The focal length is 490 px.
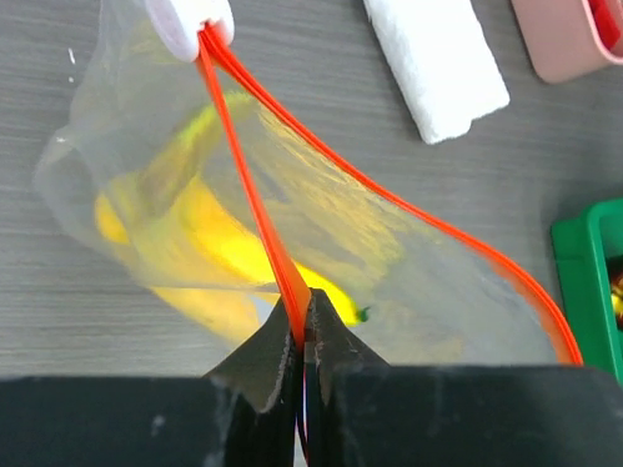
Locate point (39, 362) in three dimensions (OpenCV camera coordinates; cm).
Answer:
(-19.1, 9.1, 34.4)

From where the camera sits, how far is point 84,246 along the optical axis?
0.357 metres

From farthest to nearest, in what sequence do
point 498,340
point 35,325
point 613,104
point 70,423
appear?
point 613,104 > point 498,340 > point 35,325 > point 70,423

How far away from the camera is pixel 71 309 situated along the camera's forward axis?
13.86 inches

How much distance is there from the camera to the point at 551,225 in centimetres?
48.7

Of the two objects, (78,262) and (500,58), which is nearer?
(78,262)

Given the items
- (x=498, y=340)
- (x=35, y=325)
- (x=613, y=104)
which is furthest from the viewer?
(x=613, y=104)

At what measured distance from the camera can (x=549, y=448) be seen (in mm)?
31

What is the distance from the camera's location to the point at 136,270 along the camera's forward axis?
0.359 meters

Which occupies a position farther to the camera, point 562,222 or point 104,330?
point 562,222

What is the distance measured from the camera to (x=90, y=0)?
36.8 centimetres

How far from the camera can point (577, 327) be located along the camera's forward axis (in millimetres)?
468

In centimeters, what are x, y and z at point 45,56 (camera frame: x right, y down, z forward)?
(-19.4, -12.9, 35.6)

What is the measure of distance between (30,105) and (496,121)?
402 millimetres

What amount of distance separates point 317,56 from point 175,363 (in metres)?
0.278

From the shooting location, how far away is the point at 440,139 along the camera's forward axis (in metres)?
0.424

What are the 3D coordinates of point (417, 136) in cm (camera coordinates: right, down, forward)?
(9.7, -8.8, 44.7)

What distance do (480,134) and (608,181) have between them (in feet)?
0.547

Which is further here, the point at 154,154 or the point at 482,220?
the point at 482,220

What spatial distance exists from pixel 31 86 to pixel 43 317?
0.166 m

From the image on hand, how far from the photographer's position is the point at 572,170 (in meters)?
0.500

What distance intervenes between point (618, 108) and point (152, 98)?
0.482 metres

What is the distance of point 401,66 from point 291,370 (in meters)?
0.376
